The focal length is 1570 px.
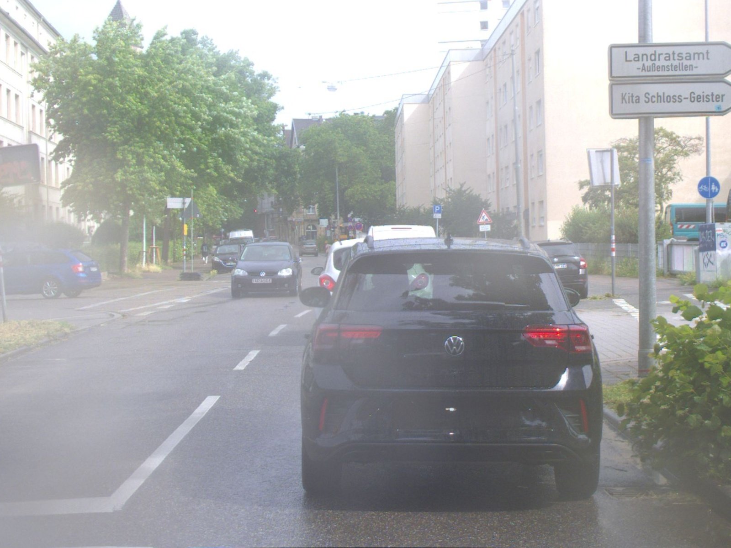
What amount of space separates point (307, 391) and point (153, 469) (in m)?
2.18

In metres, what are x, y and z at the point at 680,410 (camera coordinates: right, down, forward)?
(1.96, 0.85, 9.77)

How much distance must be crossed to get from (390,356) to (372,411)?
0.32m

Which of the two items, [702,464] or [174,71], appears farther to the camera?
[174,71]

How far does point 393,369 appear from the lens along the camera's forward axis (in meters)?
8.79

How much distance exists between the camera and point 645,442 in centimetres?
983

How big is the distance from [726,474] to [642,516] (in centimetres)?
80

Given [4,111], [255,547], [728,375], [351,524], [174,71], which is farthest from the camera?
[4,111]

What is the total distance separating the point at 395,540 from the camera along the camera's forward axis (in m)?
8.39

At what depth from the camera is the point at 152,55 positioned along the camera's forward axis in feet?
222

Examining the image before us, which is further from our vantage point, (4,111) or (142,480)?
(4,111)

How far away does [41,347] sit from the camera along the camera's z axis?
918 inches

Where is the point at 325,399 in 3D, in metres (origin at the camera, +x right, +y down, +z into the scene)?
(-0.22, 0.70, 8.78)

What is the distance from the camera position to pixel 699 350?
32.3 feet

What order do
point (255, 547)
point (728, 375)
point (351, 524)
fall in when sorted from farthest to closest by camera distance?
point (728, 375) → point (351, 524) → point (255, 547)

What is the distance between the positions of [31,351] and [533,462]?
49.7 feet

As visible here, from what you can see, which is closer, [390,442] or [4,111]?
[390,442]

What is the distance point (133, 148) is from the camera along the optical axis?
65.2 meters

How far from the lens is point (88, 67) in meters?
65.7

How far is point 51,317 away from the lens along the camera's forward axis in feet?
91.2

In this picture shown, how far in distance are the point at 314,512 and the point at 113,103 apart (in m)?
57.1

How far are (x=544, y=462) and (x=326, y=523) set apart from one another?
4.10ft

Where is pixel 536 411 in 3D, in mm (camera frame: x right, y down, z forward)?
(909, 726, 8306)
